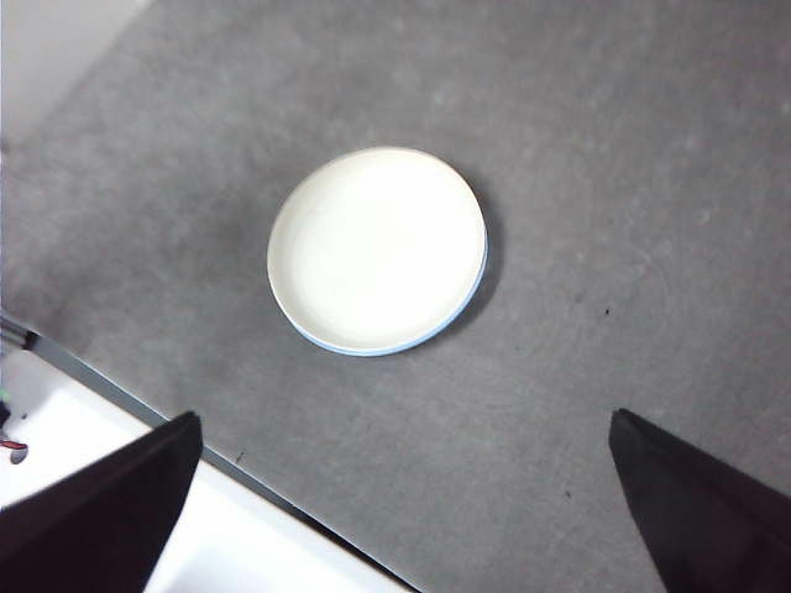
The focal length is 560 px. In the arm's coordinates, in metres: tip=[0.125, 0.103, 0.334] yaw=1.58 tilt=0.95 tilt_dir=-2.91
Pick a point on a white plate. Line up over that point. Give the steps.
White plate: pixel (377, 253)
Spot straight below the gripper: (536, 569)
Offset right in the image ≈ -0.115 m
Offset up in the image ≈ 0.264 m
Image right, in the arm's axes = (cos(yaw), sin(yaw)) = (cos(1.58), sin(1.58)) = (-0.009, 1.000)
Image up, in the arm's axes = (-sin(yaw), cos(yaw)) = (-1.000, -0.009)
Move = offset right · image right + offset up · image up = -0.115 · (-0.009, 1.000) + 0.264 · (-1.000, -0.009) = (-0.263, -0.117) m
Target = tip + move = (0.125, 0.103) + (-0.263, -0.117) = (-0.138, -0.014) m
Distance to move = √((-0.263)² + (-0.117)²) = 0.288 m
Already lined up (within 0.02 m)? 0.288 ≥ 0.02, so no
